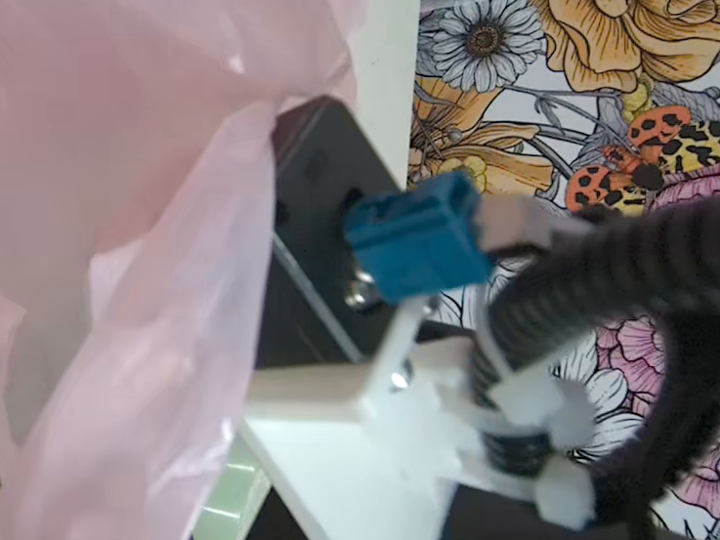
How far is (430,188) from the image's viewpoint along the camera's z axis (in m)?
0.111

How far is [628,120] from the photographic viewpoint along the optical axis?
2.780 ft

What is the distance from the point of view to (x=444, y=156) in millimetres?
905

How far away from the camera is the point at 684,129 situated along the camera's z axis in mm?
831

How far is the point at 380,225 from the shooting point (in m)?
0.115

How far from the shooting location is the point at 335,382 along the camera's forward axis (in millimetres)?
112

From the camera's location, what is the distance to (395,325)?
124 millimetres

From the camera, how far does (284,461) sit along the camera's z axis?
11.2 cm

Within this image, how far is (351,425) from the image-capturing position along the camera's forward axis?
4.47 inches
